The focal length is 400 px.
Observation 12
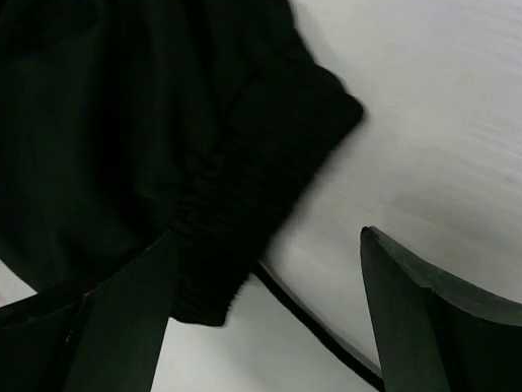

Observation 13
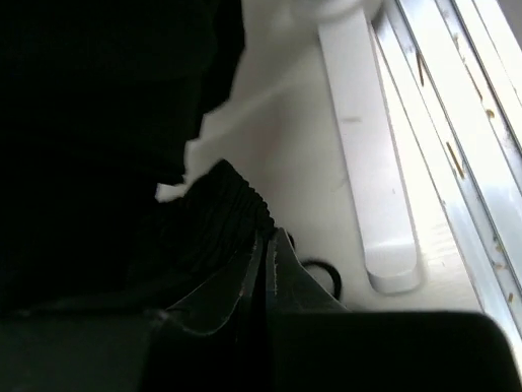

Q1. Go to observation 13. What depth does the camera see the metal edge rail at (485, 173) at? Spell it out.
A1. Twenty-three centimetres

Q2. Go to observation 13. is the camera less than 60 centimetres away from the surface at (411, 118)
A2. Yes

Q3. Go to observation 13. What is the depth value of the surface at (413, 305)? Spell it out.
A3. Twenty-three centimetres

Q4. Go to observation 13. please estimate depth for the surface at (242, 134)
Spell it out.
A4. Twenty-eight centimetres

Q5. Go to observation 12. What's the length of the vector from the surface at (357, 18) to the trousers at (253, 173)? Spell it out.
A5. Eight centimetres

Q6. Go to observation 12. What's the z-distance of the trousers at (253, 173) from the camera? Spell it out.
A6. Eighteen centimetres

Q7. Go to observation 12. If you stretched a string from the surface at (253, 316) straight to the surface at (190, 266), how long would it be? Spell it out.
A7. Four centimetres

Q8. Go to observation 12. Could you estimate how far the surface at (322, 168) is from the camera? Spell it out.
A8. Seventeen centimetres

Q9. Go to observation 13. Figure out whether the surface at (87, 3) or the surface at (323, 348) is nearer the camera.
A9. The surface at (323, 348)

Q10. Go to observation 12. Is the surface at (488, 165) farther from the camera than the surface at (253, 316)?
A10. No

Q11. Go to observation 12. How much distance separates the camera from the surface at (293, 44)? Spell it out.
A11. Seventeen centimetres

